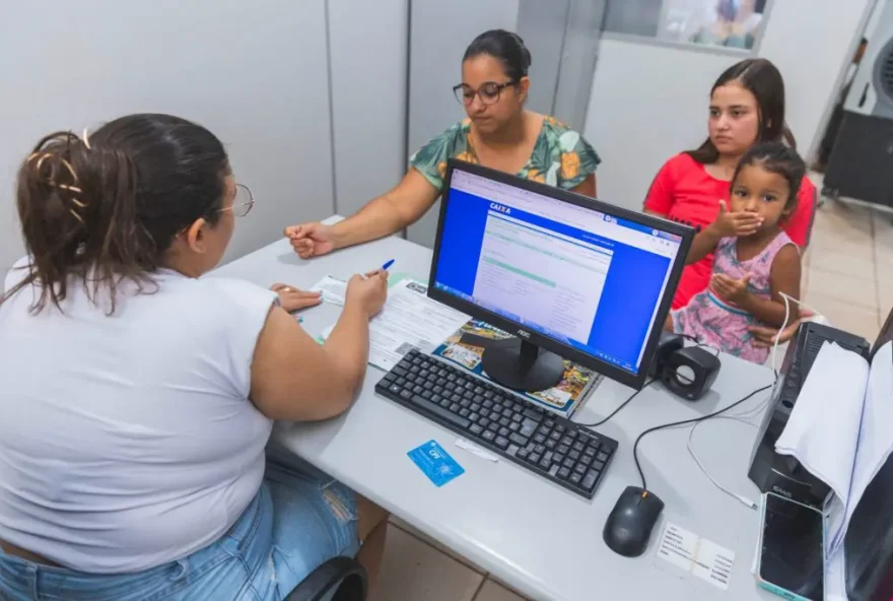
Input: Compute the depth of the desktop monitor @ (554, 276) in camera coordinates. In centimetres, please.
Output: 123 cm
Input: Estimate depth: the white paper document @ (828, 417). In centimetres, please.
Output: 104 cm
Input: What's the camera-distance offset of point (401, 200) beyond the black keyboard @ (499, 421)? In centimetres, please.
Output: 70 cm
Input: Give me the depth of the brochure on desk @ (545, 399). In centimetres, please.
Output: 130 cm
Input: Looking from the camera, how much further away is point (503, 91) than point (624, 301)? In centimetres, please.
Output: 61 cm
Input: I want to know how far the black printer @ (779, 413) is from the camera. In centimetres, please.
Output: 110 cm
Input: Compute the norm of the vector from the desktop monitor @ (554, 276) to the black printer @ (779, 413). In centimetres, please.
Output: 41 cm
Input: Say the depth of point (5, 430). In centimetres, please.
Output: 101 cm
